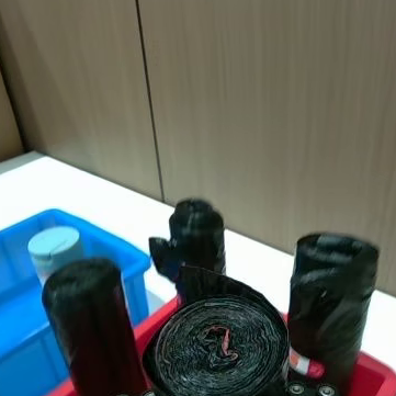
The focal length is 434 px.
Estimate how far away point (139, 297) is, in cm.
40.7
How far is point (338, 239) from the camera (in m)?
0.249
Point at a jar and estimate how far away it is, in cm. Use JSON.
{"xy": [56, 255], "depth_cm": 39.8}
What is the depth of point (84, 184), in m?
0.710
